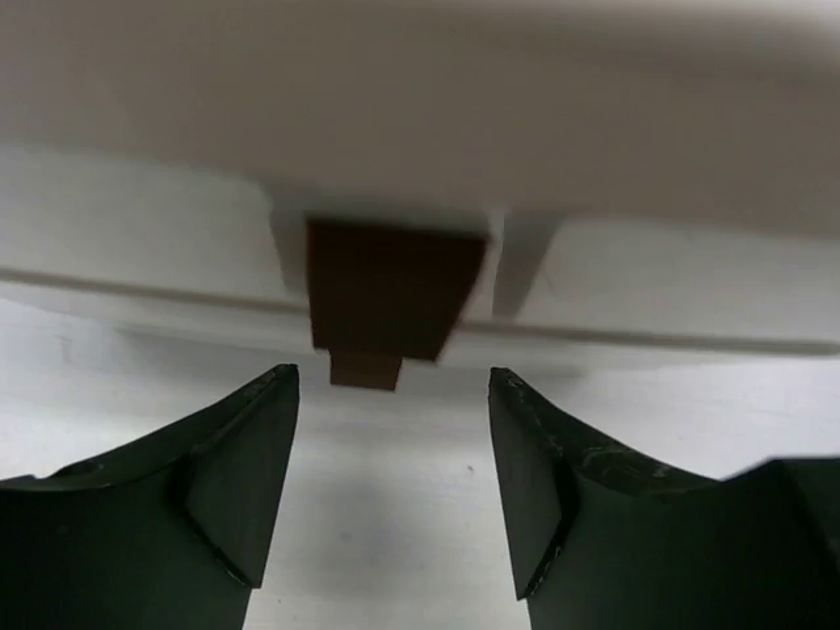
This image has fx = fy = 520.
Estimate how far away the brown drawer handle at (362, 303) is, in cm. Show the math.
Physical size ≈ 2.2 cm
Edge pixels: (308, 299), (461, 313)
Size in the image = √((461 − 308)² + (313 − 299)²) = 154 px
Depth = focal length × physical size ÷ size in the image = 520 × 2.2 ÷ 154 = 7.4 cm
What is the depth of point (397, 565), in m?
0.254
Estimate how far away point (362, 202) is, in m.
0.065
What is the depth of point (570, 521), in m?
0.071
